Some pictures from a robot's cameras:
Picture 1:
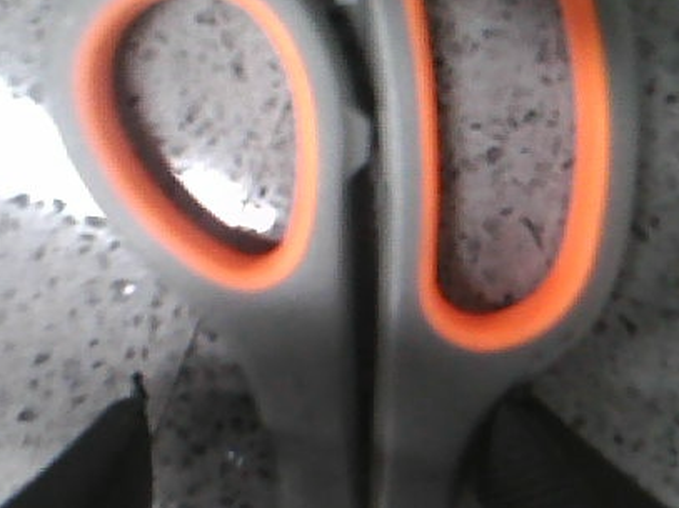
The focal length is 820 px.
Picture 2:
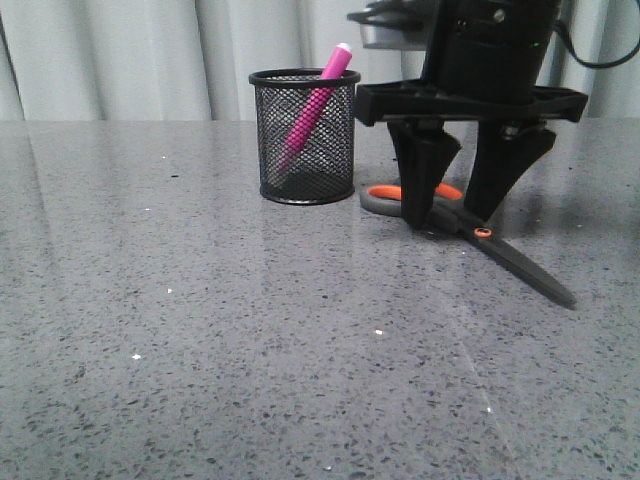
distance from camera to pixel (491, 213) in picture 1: 11.5 centimeters
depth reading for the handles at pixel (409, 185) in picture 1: 10.3 centimeters
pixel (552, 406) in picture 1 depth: 12.0 centimeters
